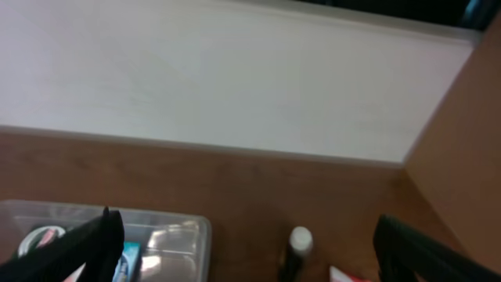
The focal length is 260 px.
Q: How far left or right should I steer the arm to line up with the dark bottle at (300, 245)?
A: Right 7.7 cm.
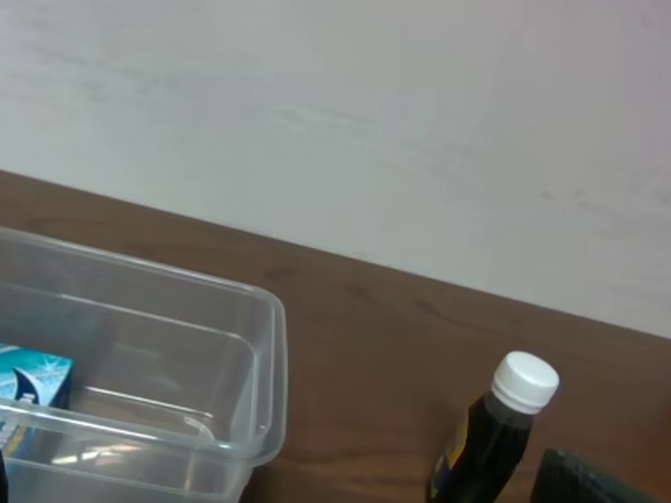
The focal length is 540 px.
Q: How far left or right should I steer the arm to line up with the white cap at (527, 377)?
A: Right 13.4 cm.
